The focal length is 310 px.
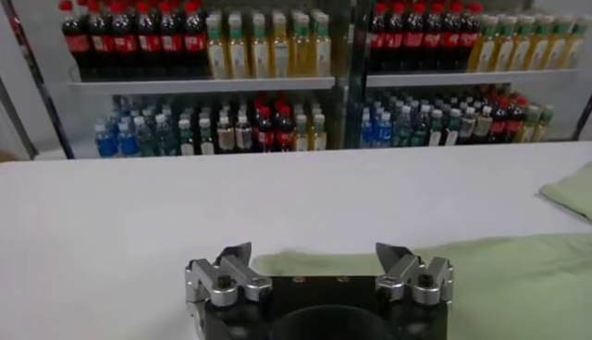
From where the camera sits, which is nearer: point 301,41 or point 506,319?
point 506,319

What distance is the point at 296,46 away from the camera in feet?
3.444

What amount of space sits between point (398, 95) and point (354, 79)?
1.342 feet

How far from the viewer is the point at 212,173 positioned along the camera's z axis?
38.0cm

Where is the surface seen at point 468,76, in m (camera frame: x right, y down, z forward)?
(0.646, -0.370, 1.134)

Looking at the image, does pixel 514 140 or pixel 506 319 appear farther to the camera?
pixel 514 140

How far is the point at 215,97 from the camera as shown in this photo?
1.294m

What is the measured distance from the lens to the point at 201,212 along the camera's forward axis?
1.041ft

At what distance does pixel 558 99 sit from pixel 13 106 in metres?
2.717

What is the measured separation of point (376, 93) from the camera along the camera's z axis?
1365 mm

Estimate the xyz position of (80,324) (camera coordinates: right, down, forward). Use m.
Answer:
(-0.152, 0.106, 0.213)

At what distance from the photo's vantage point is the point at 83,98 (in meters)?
1.071

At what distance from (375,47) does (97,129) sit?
103.3cm

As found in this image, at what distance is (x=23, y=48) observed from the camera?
0.863 meters

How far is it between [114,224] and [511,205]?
0.427 meters

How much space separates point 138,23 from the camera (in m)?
0.954

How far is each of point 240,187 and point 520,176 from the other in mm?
358

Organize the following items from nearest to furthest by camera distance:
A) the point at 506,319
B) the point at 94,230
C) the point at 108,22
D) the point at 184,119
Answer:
1. the point at 506,319
2. the point at 94,230
3. the point at 108,22
4. the point at 184,119

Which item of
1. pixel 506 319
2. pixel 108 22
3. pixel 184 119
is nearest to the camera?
pixel 506 319

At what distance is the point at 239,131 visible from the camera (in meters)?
1.142

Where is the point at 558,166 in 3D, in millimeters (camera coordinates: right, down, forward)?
(361, -11, 416)

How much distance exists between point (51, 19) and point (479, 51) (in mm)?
1455
